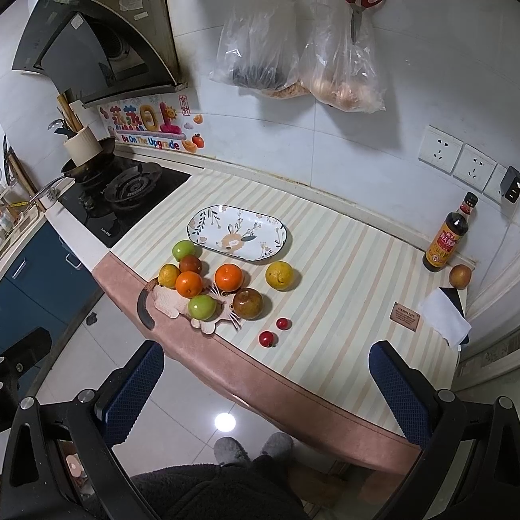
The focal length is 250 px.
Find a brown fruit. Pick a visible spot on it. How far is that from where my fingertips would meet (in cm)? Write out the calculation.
Where the fingertips would meet: at (268, 340), depth ≈ 12.9 cm
Brown fruit: at (247, 302), depth ≈ 49.0 cm
Ahead = object depth - fingertip depth = 49.0 - 12.9 = 36.1 cm
Right of the fingertips ≈ -3.9 cm
Down from the fingertips ≈ 2.4 cm
Straight-line distance = sqrt(ahead^2 + right^2 + down^2) = sqrt(36.1^2 + (-3.9)^2 + 2.4^2) = 36.4 cm
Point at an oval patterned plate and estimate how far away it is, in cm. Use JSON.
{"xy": [235, 232], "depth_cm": 65.9}
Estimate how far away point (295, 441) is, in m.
0.98
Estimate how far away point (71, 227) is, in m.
0.75
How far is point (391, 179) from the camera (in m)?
0.53
